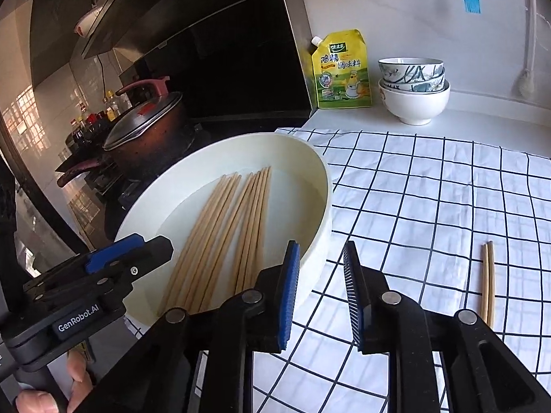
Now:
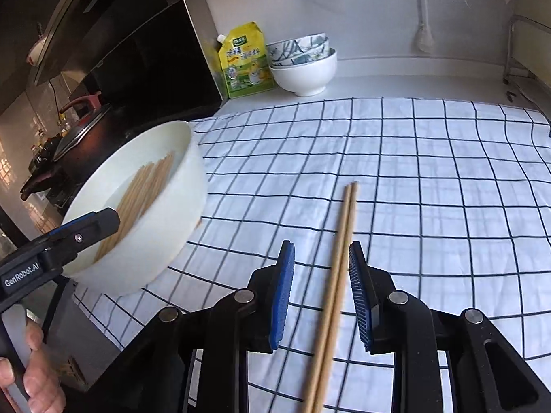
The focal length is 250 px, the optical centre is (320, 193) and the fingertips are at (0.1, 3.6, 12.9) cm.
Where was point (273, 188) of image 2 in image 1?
[409, 237]
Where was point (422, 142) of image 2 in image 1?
[536, 202]
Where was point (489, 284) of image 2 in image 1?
out of view
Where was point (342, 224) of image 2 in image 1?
[485, 286]
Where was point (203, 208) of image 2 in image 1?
[327, 249]
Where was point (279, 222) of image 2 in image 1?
[425, 280]
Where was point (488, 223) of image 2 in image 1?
out of view
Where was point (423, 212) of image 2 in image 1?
[543, 278]
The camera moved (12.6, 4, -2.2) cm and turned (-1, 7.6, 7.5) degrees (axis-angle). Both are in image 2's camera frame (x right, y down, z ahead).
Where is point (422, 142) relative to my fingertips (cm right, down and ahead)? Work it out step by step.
In image 1: (536, 202)
Lens distortion: too large to triangulate
Depth by eye ~ 30.4 cm
Right of the camera ~ 13.4 cm
Down from the camera ~ -6.7 cm
From the fingertips = (right, down, depth) - fingertips = (13.4, -6.7, 30.4) - (0.1, 3.6, 12.9) = (13.3, -10.3, 17.5) cm
If I closed now, would that point be between the fingertips? no
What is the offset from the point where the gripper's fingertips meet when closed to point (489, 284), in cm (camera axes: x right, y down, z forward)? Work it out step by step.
In image 1: out of view, so can't triangulate
Depth by eye ~ 16.3 cm
Right of the camera ~ 14.1 cm
Down from the camera ~ 7.7 cm
From the fingertips = (right, down, depth) - fingertips = (14.1, 7.7, 16.3) - (0.1, 3.6, 12.9) = (14.0, 4.1, 3.4) cm
If I closed now, would that point be between the fingertips? no
